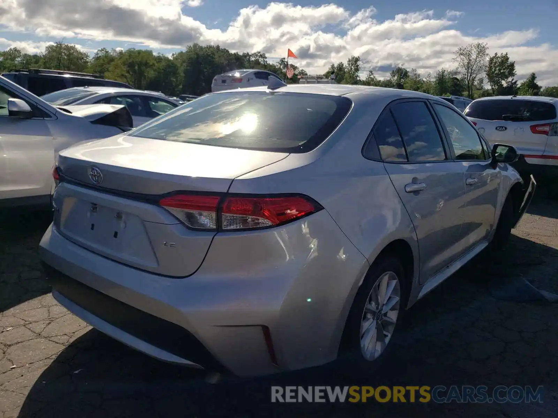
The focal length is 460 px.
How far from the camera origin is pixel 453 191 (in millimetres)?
3248

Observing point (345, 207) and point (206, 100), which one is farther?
point (206, 100)

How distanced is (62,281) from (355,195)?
158 cm

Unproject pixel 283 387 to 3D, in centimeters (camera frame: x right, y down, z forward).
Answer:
(2, 99, 256)

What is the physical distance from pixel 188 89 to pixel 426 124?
69098 mm

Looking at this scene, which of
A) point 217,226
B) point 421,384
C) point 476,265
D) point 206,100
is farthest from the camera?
point 476,265

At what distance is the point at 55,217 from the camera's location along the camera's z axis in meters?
2.55

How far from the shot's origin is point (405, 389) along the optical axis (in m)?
2.61

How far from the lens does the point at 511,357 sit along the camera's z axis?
2.99 m

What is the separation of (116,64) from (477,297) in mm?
62955

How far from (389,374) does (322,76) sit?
1015 cm

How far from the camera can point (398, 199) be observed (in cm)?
258

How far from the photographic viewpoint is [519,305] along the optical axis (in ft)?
12.5

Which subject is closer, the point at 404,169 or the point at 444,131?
the point at 404,169

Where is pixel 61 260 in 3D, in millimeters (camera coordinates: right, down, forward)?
(-1115, 262, 2367)

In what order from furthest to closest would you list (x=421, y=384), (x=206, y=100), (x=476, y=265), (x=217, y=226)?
(x=476, y=265)
(x=206, y=100)
(x=421, y=384)
(x=217, y=226)

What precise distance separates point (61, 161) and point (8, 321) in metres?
1.33

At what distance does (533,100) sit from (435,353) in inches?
263

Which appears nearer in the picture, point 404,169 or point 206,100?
point 404,169

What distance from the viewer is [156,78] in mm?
65750

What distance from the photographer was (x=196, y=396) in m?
2.46

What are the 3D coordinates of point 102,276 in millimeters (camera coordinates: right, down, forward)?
(-820, 316, 2145)

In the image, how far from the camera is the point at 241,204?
1.90m
